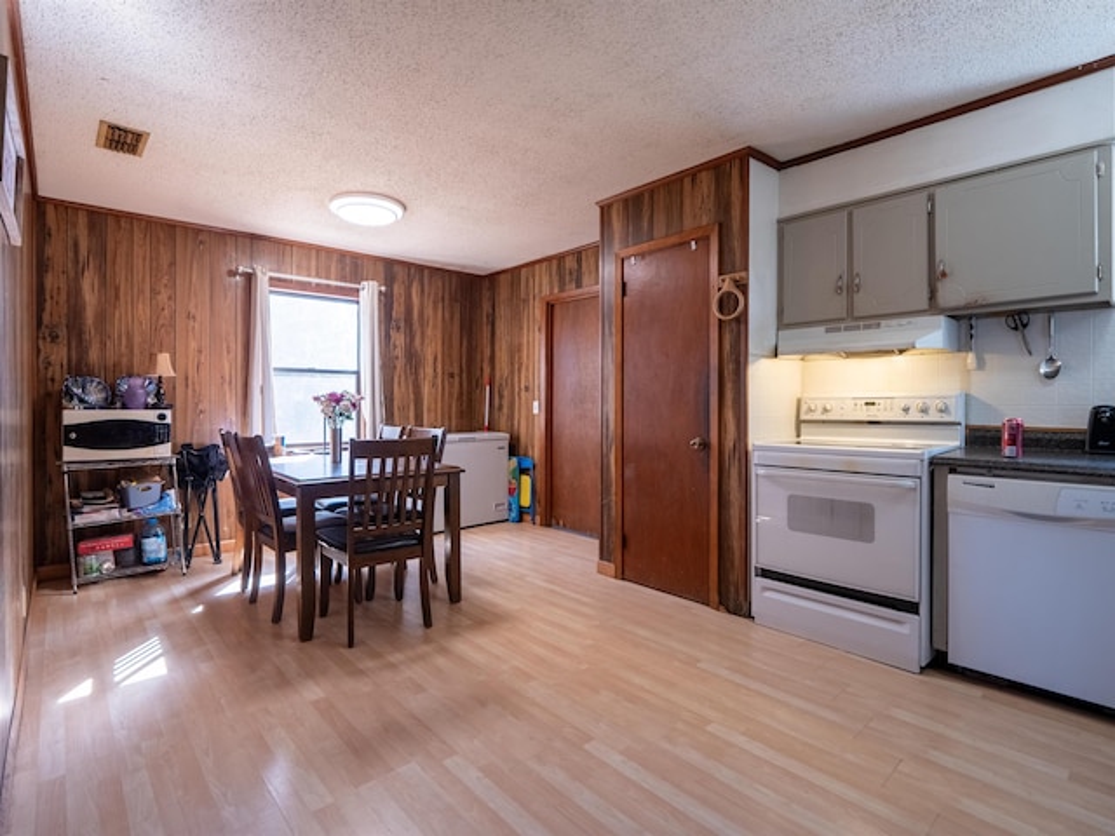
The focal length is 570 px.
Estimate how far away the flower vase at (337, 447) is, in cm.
357.4
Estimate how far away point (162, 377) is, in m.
3.959
